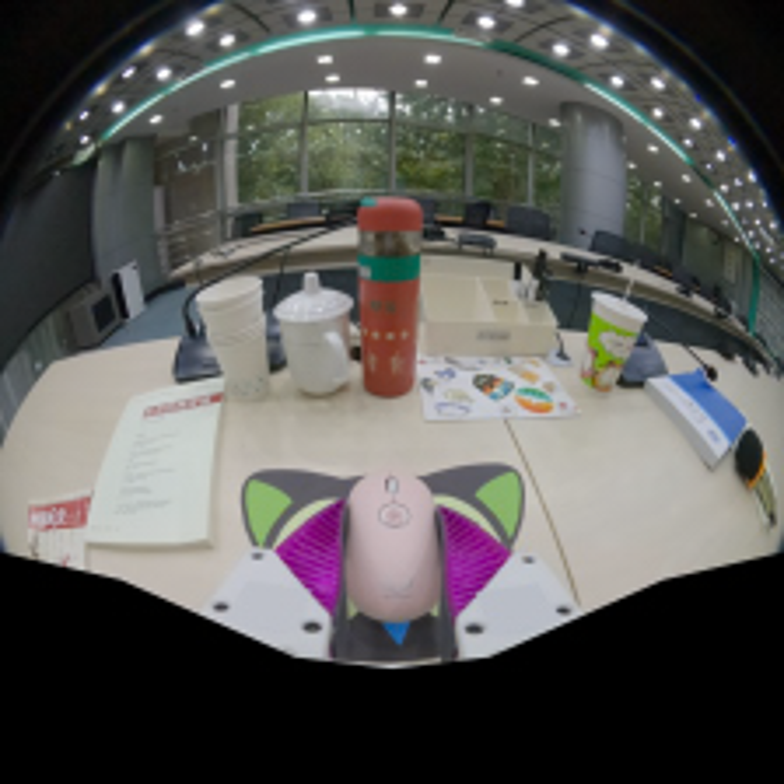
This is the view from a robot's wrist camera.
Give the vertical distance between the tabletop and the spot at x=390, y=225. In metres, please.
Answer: 0.20 meters
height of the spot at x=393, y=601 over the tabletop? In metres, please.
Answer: 0.08 meters
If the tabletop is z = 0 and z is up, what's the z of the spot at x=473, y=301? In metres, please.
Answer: 0.06 meters
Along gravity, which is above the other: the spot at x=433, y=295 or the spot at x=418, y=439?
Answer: the spot at x=433, y=295
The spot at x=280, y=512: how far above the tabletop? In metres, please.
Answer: 0.00 meters
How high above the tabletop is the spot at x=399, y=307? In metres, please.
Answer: 0.11 meters
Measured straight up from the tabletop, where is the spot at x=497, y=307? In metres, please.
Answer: 0.06 meters
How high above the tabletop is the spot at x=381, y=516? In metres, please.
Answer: 0.10 meters
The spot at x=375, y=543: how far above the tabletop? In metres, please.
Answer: 0.09 meters
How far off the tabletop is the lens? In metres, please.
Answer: 0.22 meters
